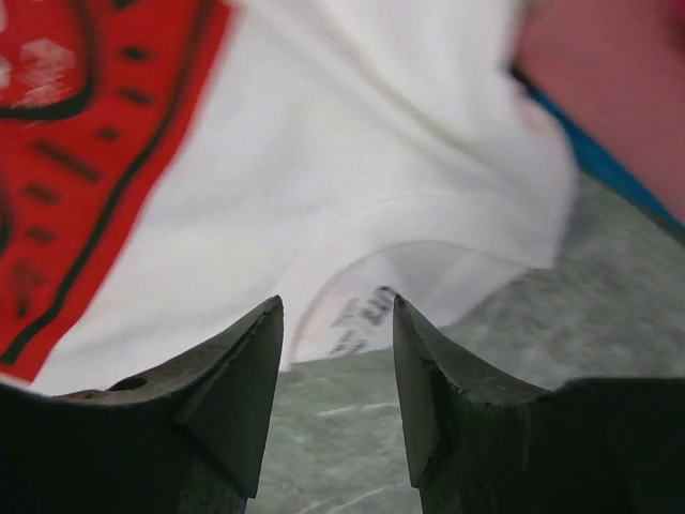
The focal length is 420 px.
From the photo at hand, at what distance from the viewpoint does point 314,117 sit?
0.187 meters

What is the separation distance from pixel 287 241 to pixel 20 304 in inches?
5.37

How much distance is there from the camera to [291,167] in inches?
7.79

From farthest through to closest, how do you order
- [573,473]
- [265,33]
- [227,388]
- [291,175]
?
[291,175] > [265,33] > [227,388] > [573,473]

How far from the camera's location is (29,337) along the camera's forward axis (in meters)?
0.210

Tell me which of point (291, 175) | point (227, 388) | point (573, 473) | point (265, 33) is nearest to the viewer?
point (573, 473)

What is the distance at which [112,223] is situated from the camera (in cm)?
20.1

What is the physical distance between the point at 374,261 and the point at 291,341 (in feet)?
0.227

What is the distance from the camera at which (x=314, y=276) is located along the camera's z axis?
0.728ft

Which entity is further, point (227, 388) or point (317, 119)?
point (317, 119)

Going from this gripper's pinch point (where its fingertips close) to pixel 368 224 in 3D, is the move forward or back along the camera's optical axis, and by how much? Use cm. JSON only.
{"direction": "forward", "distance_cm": 5.8}

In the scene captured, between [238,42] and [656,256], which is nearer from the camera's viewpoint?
[238,42]

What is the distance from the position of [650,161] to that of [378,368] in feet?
0.546

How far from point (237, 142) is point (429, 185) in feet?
0.301

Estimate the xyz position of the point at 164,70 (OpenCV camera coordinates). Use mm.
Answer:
(-81, -81, 182)

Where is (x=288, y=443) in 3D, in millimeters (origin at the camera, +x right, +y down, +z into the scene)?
(-41, 125, 277)

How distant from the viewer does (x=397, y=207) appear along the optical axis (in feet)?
0.663

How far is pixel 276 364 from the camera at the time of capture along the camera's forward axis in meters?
0.137

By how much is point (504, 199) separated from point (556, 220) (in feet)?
0.089

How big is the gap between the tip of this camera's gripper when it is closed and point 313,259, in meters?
0.071

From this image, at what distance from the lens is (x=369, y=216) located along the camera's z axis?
20.5 centimetres

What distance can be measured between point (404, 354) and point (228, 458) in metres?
0.051

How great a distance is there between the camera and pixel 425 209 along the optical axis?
20.2 cm

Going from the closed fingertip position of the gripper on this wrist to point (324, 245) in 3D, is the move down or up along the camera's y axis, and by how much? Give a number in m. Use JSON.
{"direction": "up", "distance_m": 0.023}

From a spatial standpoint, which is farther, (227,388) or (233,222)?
(233,222)

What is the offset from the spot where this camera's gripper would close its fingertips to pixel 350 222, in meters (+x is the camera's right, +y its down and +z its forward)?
(0.005, -0.035, 0.058)

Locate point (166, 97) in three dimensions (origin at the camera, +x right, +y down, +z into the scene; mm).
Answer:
(-83, -70, 187)
